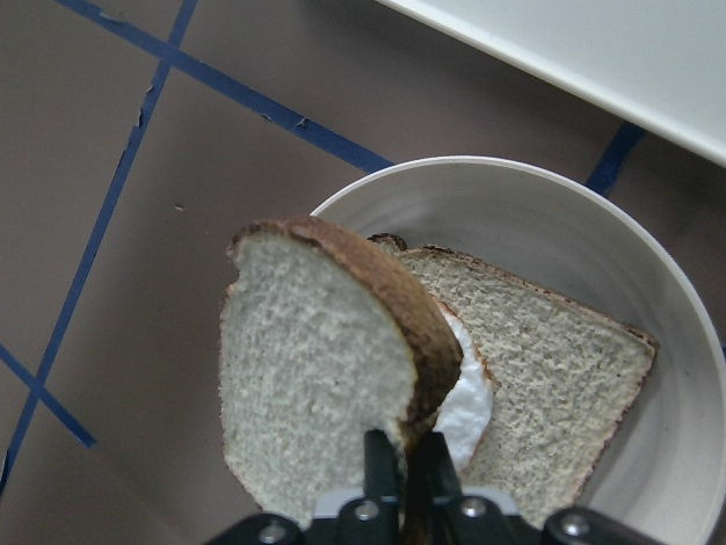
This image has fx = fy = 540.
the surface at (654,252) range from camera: 17.9 cm
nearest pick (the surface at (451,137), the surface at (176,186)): the surface at (451,137)
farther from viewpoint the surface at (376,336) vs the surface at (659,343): the surface at (659,343)
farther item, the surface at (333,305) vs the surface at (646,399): the surface at (646,399)
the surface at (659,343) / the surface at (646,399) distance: 2.7 cm
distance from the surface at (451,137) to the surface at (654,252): 10.0 cm
